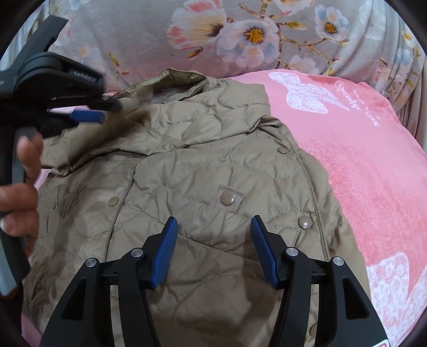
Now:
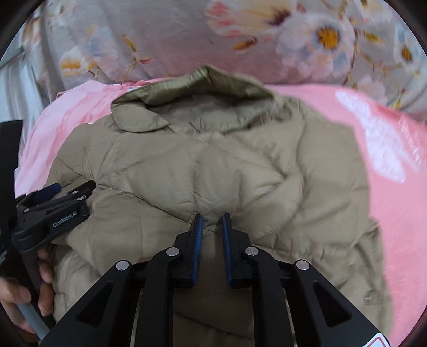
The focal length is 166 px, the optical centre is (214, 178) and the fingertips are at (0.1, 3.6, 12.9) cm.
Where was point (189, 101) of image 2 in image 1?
[160, 93]
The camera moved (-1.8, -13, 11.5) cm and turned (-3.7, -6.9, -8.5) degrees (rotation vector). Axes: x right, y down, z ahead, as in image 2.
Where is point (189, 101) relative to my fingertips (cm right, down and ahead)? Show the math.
Match in image 1: (160, 93)
Lens distortion: too large to triangulate
Estimated depth ≈ 24.4 cm
Right of the camera ≈ -4.0 cm
Down from the camera ≈ -12.5 cm
Offset = (right, down, depth) - fingertips = (-4.0, -12.5, 24.4) - (0.1, 3.6, 12.9) = (-4.1, -16.1, 11.5) cm
Between the fingers? no
